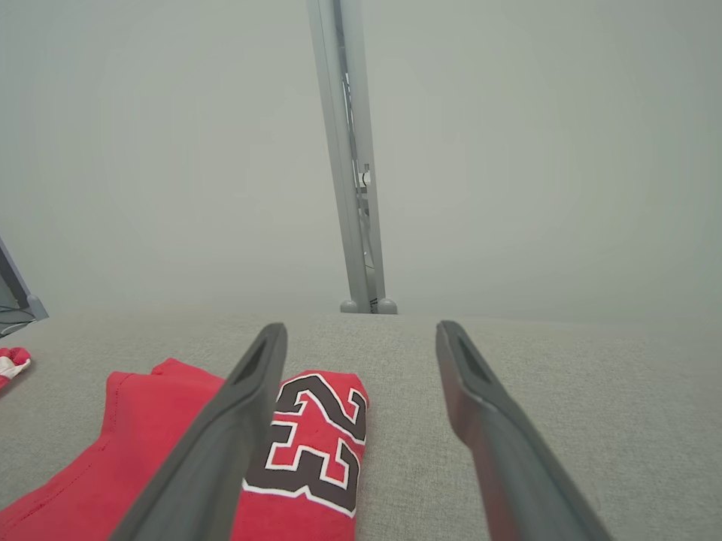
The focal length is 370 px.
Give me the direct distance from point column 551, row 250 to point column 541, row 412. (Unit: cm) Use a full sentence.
The Euclidean distance from point column 551, row 250 to point column 541, row 412 measures 42.3cm.
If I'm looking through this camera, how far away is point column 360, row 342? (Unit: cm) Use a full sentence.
Measured from the camera, point column 360, row 342 is 38.1cm away.
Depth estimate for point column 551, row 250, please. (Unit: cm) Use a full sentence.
The depth of point column 551, row 250 is 61.8cm.
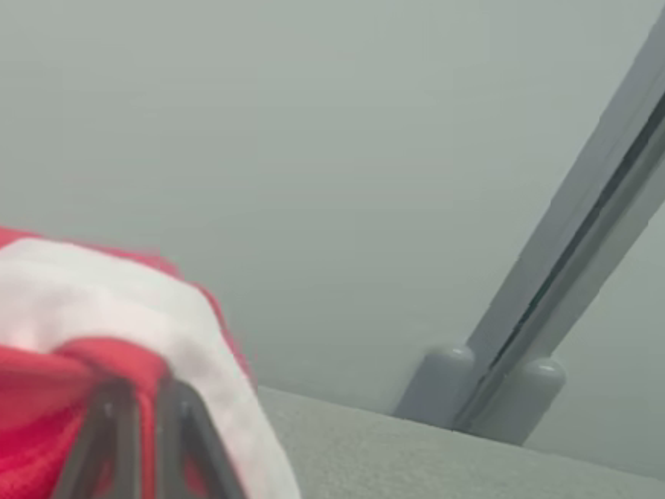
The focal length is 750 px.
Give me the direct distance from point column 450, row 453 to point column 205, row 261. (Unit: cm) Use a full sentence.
The Euclidean distance from point column 450, row 453 to point column 205, row 261 measures 29.5cm.
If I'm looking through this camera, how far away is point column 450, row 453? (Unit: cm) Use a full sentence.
Measured from the camera, point column 450, row 453 is 34.6cm away.
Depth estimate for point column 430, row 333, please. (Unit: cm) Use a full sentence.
The depth of point column 430, row 333 is 63.9cm.
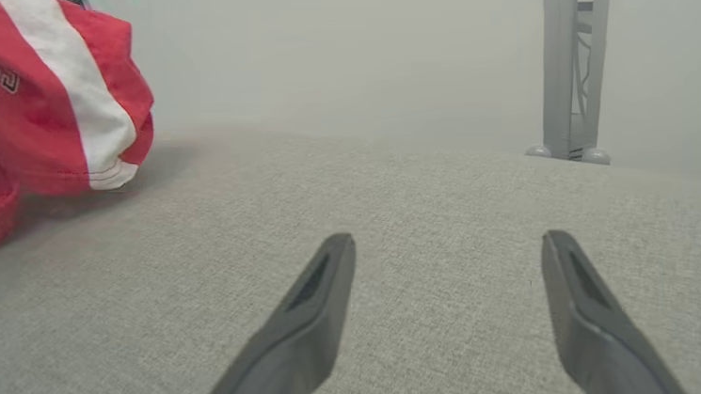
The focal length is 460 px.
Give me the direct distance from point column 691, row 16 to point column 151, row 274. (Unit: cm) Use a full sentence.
The Euclidean distance from point column 691, row 16 to point column 151, row 274 measures 55.0cm.
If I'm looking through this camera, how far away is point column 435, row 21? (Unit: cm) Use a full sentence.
Measured from the camera, point column 435, row 21 is 62.4cm away.
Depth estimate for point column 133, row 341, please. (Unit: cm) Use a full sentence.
The depth of point column 133, row 341 is 23.8cm.
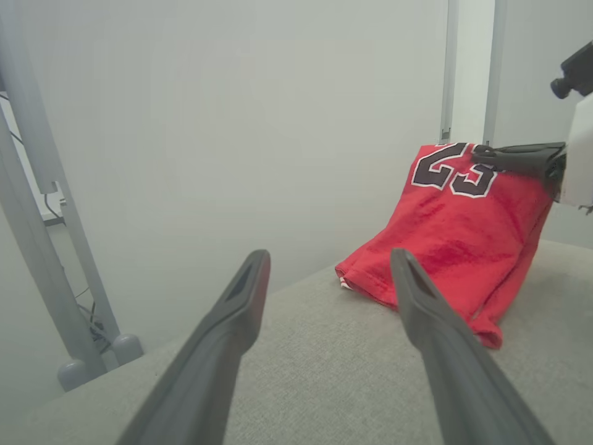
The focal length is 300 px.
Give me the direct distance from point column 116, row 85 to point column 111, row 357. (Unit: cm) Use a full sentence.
The Euclidean distance from point column 116, row 85 to point column 111, row 357 measures 42.7cm.
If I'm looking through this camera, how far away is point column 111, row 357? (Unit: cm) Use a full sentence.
Measured from the camera, point column 111, row 357 is 52.6cm away.
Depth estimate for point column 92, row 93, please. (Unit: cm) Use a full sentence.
The depth of point column 92, row 93 is 44.9cm.
